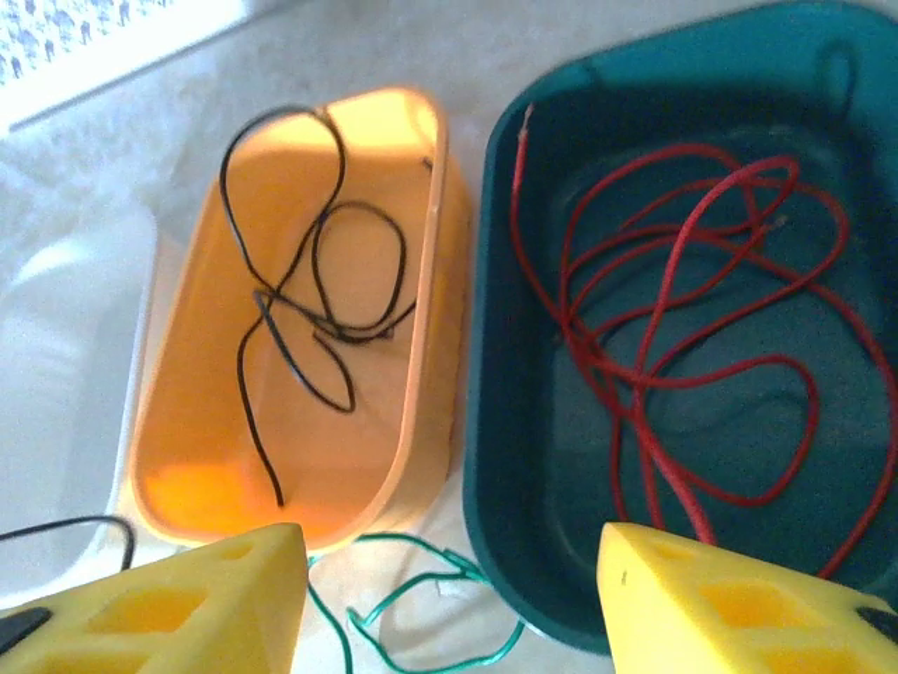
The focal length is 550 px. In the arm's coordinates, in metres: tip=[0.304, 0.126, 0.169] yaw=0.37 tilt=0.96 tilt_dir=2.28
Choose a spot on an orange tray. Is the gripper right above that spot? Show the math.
Orange tray: pixel (421, 351)
Spot straight below the gripper: (615, 575)
Error right in the picture ≈ -0.057 m
Error up in the picture ≈ 0.084 m
Picture right, in the arm's axes = (cos(yaw), sin(yaw)) = (cos(0.37), sin(0.37)) = (0.932, 0.362)
Picture up, in the arm's axes = (-sin(yaw), cos(yaw)) = (-0.362, 0.932)
Move = error right × picture right + error up × picture up = -0.057 × (0.932, 0.362) + 0.084 × (-0.362, 0.932) = (-0.084, 0.058) m
Goal = tip + move = (0.304, 0.126) + (-0.084, 0.058) = (0.220, 0.184) m
Distance to move = √((-0.084)² + 0.058²) = 0.102 m
Lined up (within 0.02 m)? 0.102 ≥ 0.02, so no
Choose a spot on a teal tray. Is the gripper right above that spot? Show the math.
Teal tray: pixel (491, 351)
Spot straight below the gripper: (615, 575)
Error right in the picture ≈ -0.030 m
Error up in the picture ≈ 0.083 m
Picture right, in the arm's axes = (cos(yaw), sin(yaw)) = (cos(0.37), sin(0.37)) = (0.932, 0.362)
Picture up, in the arm's axes = (-sin(yaw), cos(yaw)) = (-0.362, 0.932)
Move = error right × picture right + error up × picture up = -0.030 × (0.932, 0.362) + 0.083 × (-0.362, 0.932) = (-0.058, 0.066) m
Goal = tip + move = (0.304, 0.126) + (-0.058, 0.066) = (0.246, 0.192) m
Distance to move = √((-0.058)² + 0.066²) = 0.088 m
Lined up (within 0.02 m)? 0.088 ≥ 0.02, so no
